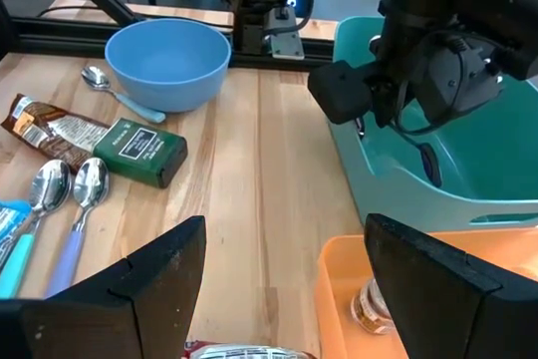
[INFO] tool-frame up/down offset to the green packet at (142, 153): down 1.6 in
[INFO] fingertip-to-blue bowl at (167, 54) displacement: left 5.7 in, up 2.3 in, forward 15.3 in
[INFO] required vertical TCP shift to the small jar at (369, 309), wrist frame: down 5.2 in
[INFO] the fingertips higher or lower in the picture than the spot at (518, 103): lower
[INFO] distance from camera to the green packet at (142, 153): 13.5 in
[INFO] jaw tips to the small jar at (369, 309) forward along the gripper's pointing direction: 4.2 in
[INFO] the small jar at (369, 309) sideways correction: right 2.9 in
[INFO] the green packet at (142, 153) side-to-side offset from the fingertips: left 5.4 in
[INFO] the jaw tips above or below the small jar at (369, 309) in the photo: above
